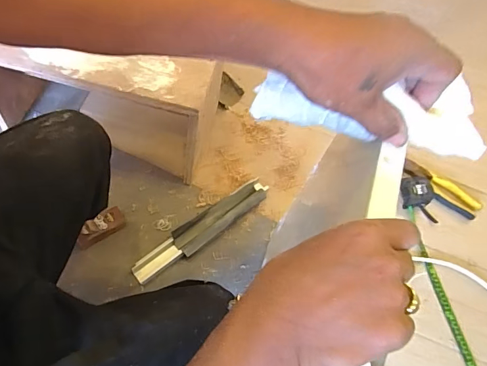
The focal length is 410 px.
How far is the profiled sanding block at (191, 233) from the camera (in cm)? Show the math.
Edges: (135, 279), (261, 184)
True size ≈ 33.3 cm
Size in the image = √((261 − 135)² + (279 − 184)²) = 158 px
Depth = focal length × true size ÷ size in the image = 410 × 33.3 ÷ 158 = 86.4 cm
